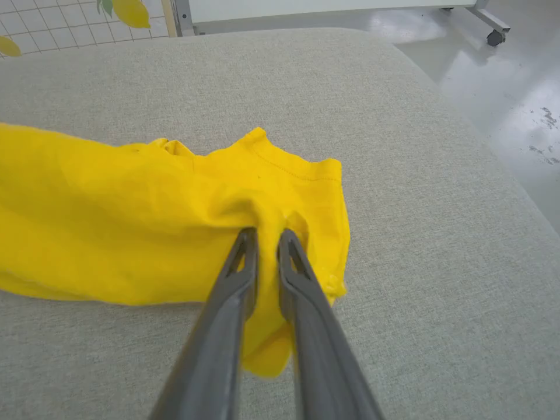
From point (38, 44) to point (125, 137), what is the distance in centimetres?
75.1

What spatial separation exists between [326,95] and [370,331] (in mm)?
224

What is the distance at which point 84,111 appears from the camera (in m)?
0.242

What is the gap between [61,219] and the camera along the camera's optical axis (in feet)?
0.445

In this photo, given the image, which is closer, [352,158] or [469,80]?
[352,158]

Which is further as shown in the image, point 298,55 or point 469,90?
point 469,90

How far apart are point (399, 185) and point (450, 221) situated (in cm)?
4.5

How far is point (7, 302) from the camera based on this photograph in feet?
0.503

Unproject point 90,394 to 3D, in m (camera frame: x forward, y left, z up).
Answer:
(0.140, 0.099, -0.097)

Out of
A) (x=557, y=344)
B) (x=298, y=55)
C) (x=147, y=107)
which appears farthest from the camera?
(x=298, y=55)

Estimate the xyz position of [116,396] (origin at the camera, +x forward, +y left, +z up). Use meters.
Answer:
(0.141, 0.085, -0.097)

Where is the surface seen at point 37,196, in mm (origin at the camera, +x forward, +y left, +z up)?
(131, 120, 6)

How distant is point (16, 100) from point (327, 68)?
1.039 ft

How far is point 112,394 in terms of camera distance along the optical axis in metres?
0.142

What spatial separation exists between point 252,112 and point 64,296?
204 millimetres

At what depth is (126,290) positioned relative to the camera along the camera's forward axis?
138 millimetres

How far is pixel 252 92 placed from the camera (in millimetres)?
282

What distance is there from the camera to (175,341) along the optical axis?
156 mm

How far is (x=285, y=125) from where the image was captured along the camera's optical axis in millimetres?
262

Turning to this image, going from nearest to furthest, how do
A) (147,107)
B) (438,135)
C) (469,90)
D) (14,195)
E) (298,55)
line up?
1. (14,195)
2. (147,107)
3. (438,135)
4. (298,55)
5. (469,90)

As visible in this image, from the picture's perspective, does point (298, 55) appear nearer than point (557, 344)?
No

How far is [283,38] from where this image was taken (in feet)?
1.180

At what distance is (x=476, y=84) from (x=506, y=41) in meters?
0.382
